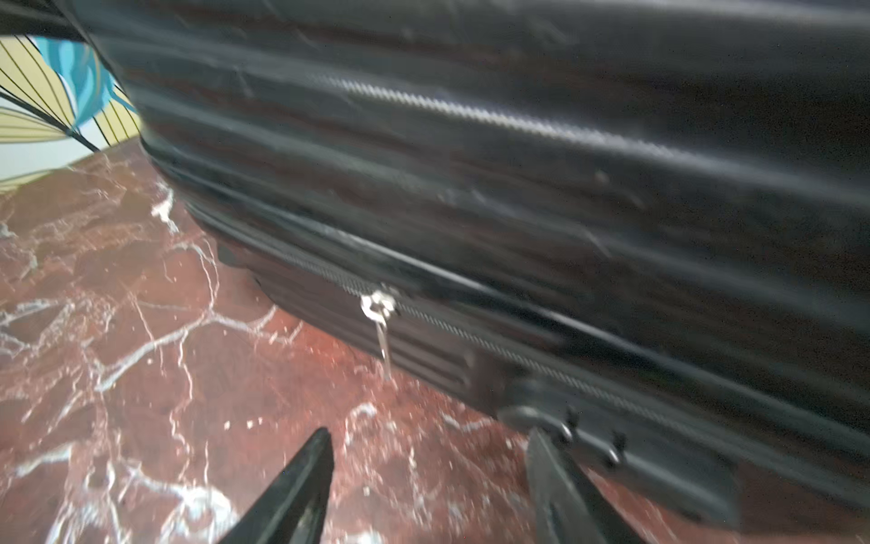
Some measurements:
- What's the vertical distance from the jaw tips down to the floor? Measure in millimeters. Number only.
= 104
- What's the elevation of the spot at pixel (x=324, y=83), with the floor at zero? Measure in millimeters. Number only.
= 180
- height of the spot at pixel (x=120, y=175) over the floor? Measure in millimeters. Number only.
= 0
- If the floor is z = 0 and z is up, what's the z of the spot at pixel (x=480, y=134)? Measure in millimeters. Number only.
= 175
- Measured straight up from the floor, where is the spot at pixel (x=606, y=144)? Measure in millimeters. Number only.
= 177
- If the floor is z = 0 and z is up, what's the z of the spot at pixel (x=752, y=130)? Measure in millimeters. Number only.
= 182
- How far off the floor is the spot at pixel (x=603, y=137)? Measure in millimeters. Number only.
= 178
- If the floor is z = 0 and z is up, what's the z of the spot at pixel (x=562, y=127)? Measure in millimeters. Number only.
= 179
